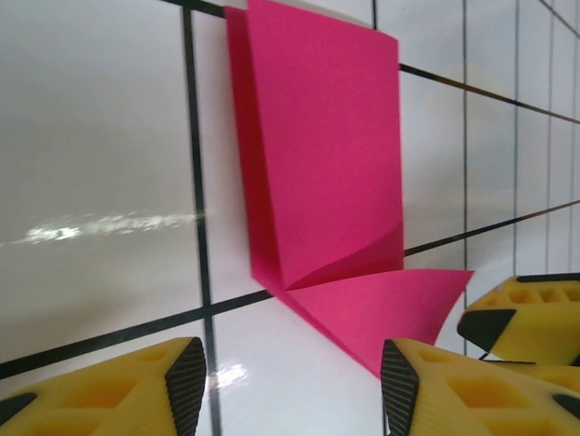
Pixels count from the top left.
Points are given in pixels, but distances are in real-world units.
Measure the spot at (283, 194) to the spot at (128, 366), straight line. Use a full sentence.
The distance separating the spot at (283, 194) and the spot at (128, 366) is roughly 8.2 cm.
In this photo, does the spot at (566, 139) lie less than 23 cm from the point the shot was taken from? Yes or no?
no
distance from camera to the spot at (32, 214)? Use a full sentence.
Judging by eye, the spot at (32, 214) is 9.0 cm from the camera.
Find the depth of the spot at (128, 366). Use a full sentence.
Seen from the camera, the spot at (128, 366) lies at a depth of 7.3 cm.
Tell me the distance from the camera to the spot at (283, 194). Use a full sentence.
The z-distance from the camera to the spot at (283, 194) is 13.9 cm.
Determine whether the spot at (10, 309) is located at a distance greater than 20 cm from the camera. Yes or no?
no
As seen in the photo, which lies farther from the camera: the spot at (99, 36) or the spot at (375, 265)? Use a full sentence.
Seen from the camera, of the spot at (99, 36) and the spot at (375, 265) the further one is the spot at (375, 265).
